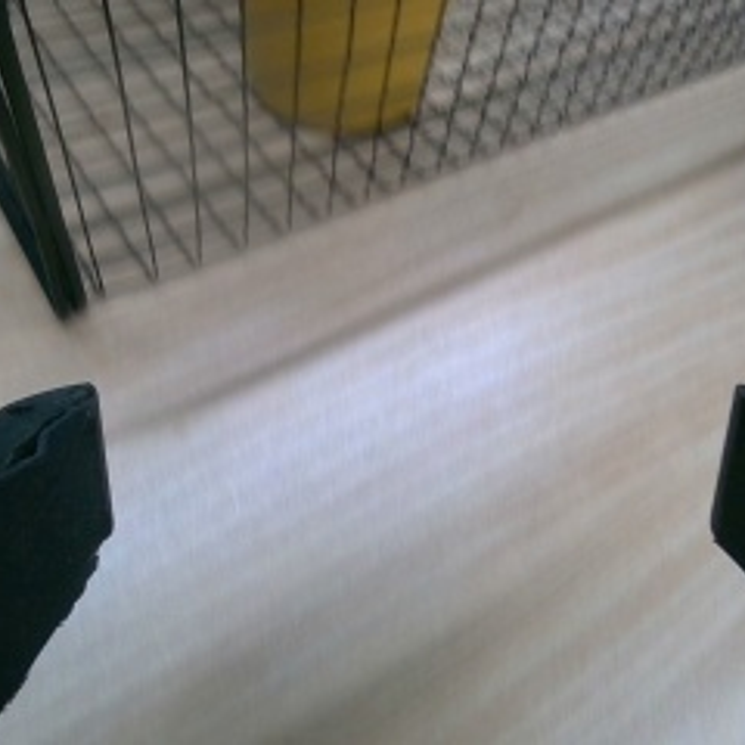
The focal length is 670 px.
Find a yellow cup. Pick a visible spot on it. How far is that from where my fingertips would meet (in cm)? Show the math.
Where the fingertips would meet: at (405, 411), depth ≈ 11.2 cm
Yellow cup: at (343, 88), depth ≈ 18.7 cm
Forward = object depth - fingertip depth = 18.7 - 11.2 = 7.5 cm
Right of the fingertips ≈ -1.0 cm
Down from the fingertips ≈ -8.6 cm
Total distance = sqrt(forward^2 + right^2 + down^2) = sqrt(7.5^2 + (-1.0)^2 + (-8.6)^2) = 11.5 cm
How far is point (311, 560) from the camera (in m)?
0.139
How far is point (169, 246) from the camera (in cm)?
18.0
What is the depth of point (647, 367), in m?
0.177
